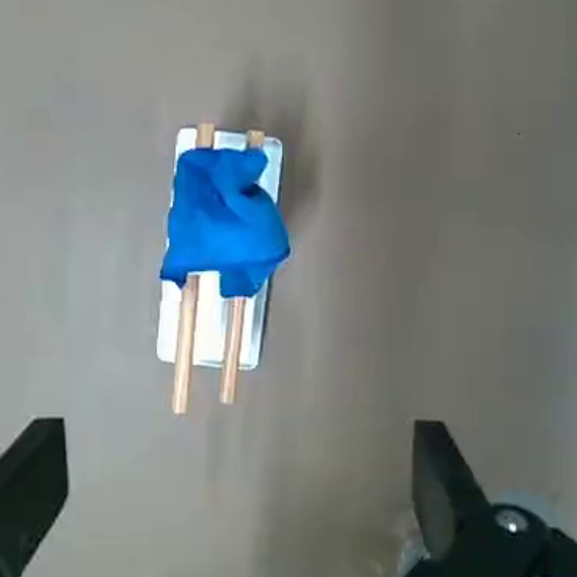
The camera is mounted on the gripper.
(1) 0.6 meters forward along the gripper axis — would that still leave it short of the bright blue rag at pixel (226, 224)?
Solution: No
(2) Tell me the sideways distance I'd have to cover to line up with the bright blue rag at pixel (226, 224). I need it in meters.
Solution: Left by 0.031 meters
